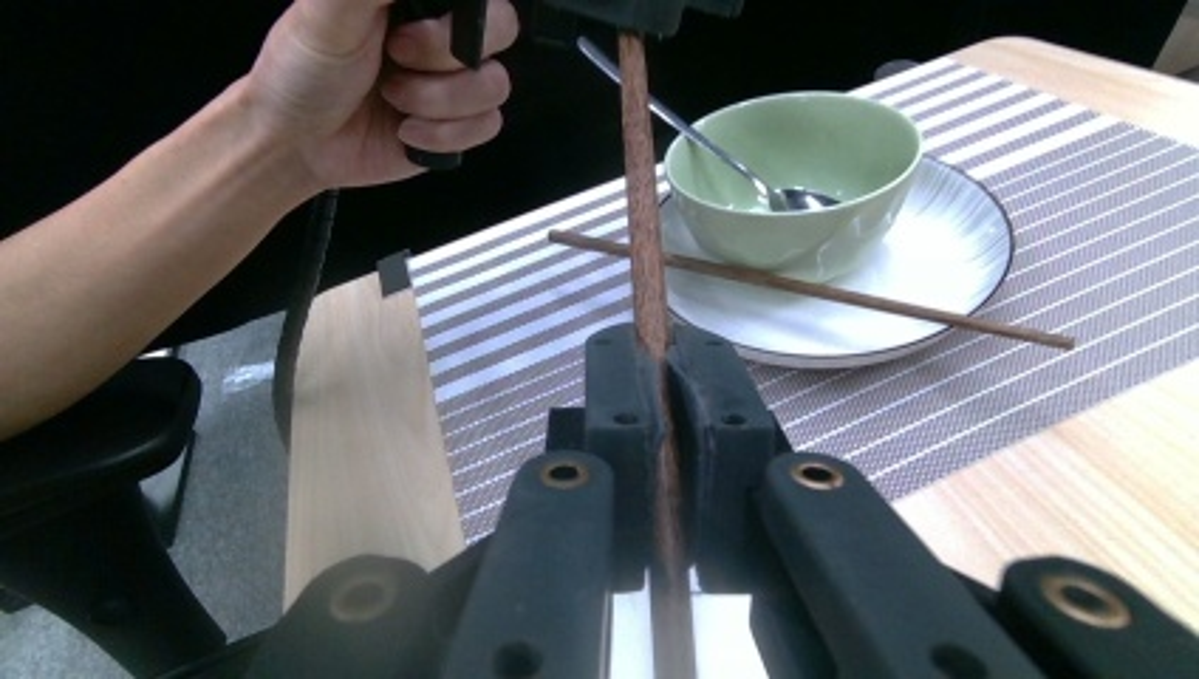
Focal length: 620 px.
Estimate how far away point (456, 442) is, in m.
0.307
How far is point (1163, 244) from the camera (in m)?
0.302
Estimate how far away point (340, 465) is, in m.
0.314
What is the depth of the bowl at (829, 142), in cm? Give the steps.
Physical span ~ 12.0 cm
Edge pixels: (669, 152), (901, 203)
Span in the image = sqrt((901 - 669)**2 + (203 - 152)**2) = 238 px
Distance from the camera = focal length * physical span / span in the image = 620 * 12.0 / 238 = 31.3 cm
